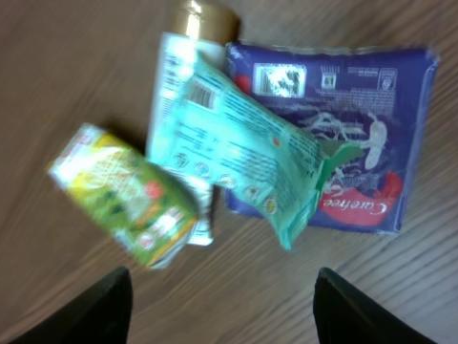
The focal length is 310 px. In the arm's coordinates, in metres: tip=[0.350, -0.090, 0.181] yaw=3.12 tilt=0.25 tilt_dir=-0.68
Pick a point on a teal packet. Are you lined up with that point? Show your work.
Teal packet: pixel (227, 143)
Going straight down, the gripper lands at: (256, 178)
Error right in the picture: about -0.019 m
Error up in the picture: about 0.022 m
Picture right, in the arm's axes = (cos(yaw), sin(yaw)) = (cos(3.12), sin(3.12)) = (-1.000, 0.022)
Picture up, in the arm's axes = (-sin(yaw), cos(yaw)) = (-0.022, -1.000)
Move = error right * picture right + error up * picture up = -0.019 * (-1.000, 0.022) + 0.022 * (-0.022, -1.000) = (0.019, -0.022) m
Target = tip + move = (0.350, -0.090) + (0.019, -0.022) = (0.369, -0.112) m
Distance to move = sqrt(0.019^2 + (-0.022)^2) = 0.029 m
Lined up (within 0.02 m)? 0.029 >= 0.02, so no
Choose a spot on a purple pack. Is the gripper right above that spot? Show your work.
Purple pack: pixel (350, 95)
Going straight down, the gripper lands at: (256, 178)
Error right in the picture: about 0.055 m
Error up in the picture: about 0.053 m
Picture right, in the arm's axes = (cos(yaw), sin(yaw)) = (cos(3.12), sin(3.12)) = (-1.000, 0.022)
Picture up, in the arm's axes = (-sin(yaw), cos(yaw)) = (-0.022, -1.000)
Move = error right * picture right + error up * picture up = 0.055 * (-1.000, 0.022) + 0.053 * (-0.022, -1.000) = (-0.056, -0.052) m
Target = tip + move = (0.350, -0.090) + (-0.056, -0.052) = (0.294, -0.142) m
Distance to move = sqrt((-0.056)^2 + (-0.052)^2) = 0.076 m
Lined up (within 0.02 m)? 0.076 >= 0.02, so no
